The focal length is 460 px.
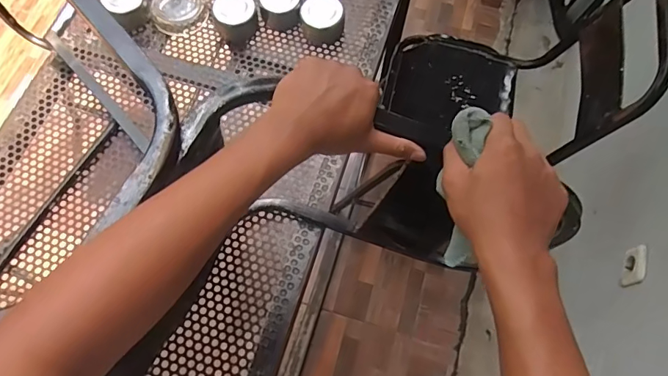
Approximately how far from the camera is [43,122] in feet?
2.720

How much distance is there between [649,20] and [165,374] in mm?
979

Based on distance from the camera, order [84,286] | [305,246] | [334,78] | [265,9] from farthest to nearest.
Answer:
[265,9], [305,246], [334,78], [84,286]

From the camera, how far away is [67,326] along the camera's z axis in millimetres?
256

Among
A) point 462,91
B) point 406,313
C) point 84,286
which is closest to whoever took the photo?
point 84,286

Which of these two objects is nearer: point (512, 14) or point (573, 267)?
point (573, 267)

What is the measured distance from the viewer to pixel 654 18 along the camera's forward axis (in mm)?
815

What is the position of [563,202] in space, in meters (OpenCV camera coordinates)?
(0.179, 0.011, 0.369)

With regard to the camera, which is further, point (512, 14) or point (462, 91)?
point (512, 14)

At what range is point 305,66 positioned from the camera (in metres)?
0.427

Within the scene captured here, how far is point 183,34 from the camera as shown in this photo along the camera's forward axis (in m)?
0.891

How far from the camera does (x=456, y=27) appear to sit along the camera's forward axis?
5.993ft

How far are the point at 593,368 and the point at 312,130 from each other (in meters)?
0.963

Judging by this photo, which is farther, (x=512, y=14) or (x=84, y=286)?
(x=512, y=14)

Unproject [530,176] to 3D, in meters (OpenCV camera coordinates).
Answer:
(0.150, -0.009, 0.359)

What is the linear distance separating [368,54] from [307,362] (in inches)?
36.11

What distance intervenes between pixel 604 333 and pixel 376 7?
849 millimetres

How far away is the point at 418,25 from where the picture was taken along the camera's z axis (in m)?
1.809

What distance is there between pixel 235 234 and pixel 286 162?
0.380 m

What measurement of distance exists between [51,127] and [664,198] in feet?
3.972

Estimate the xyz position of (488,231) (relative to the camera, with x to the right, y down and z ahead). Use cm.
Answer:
(11.4, 3.2, 34.7)

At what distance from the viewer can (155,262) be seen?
0.964ft

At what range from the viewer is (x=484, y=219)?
35.2 cm
